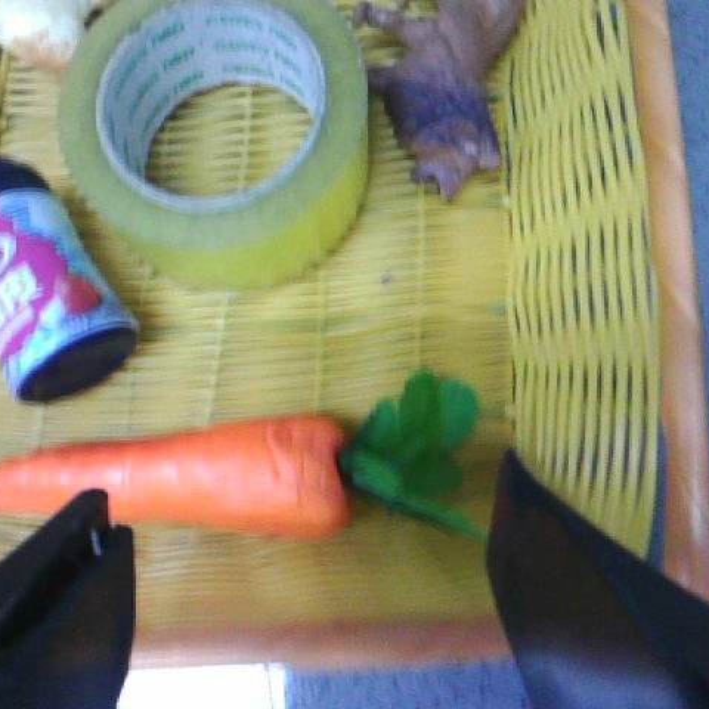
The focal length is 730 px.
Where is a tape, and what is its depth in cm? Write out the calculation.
Location: (151, 52)
Opposite edges: (62, 144), (367, 144)
Size in the image = 367 - 62 = 305 px
Real size ≈ 10.7 cm
Distance = focal length × real size / size in the image = 730 × 10.7 / 305 = 25.6 cm
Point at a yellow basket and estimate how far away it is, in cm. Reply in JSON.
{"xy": [541, 288], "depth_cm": 27.4}
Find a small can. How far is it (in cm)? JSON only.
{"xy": [58, 328], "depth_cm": 24.1}
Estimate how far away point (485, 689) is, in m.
0.26
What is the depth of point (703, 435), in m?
0.22
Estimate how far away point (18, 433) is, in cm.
28.0
